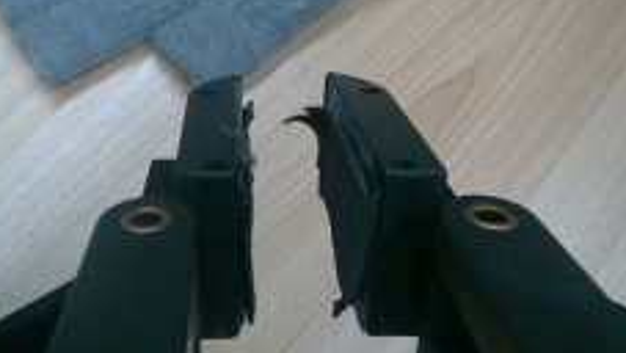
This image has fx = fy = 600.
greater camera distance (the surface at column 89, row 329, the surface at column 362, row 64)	The surface at column 362, row 64.
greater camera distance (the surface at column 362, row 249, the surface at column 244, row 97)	The surface at column 244, row 97.
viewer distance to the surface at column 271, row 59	189 mm.
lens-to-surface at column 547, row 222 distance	187 mm.
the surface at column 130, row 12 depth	178 mm.
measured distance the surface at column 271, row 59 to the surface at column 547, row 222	96 mm.
